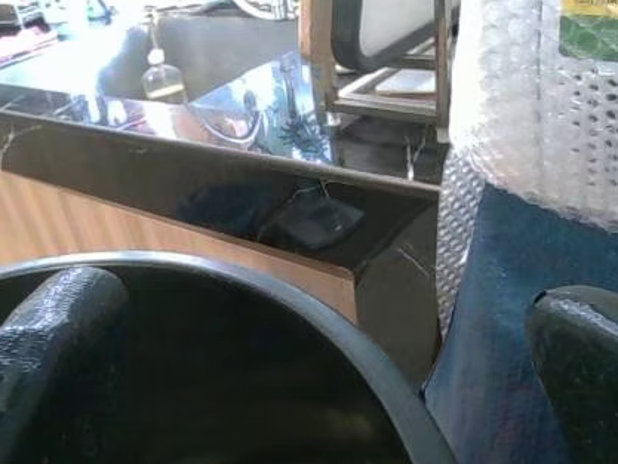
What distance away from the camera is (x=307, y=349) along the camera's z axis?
7.51 inches

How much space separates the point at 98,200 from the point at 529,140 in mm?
675

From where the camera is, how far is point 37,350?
0.224 feet

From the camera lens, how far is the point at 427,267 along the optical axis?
485 mm

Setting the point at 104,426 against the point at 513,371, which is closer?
the point at 104,426

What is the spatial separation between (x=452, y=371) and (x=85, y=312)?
0.359 meters

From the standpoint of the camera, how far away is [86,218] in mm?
851

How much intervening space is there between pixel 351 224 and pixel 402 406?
0.350 m

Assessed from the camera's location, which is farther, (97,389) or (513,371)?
(513,371)

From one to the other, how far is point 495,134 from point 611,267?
0.074 m

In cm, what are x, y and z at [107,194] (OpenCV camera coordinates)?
(-26.9, -4.9, 78.8)

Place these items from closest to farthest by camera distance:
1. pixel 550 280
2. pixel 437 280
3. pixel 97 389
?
pixel 97 389 → pixel 550 280 → pixel 437 280

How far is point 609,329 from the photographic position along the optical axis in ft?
0.266

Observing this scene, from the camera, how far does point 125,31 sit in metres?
1.229

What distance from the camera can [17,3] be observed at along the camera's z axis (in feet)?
4.190

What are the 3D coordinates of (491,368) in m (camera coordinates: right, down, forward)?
(0.106, 0.080, 0.356)

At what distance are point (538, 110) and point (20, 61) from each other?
1.092 meters

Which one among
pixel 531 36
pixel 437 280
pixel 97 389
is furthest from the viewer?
pixel 437 280

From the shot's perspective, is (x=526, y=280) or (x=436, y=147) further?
(x=436, y=147)

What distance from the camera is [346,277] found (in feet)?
1.530

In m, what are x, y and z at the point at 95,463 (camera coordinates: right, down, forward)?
(-0.029, 0.032, 0.080)

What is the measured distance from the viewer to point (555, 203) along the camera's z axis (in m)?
0.256

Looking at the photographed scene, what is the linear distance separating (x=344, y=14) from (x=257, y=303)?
0.276 m
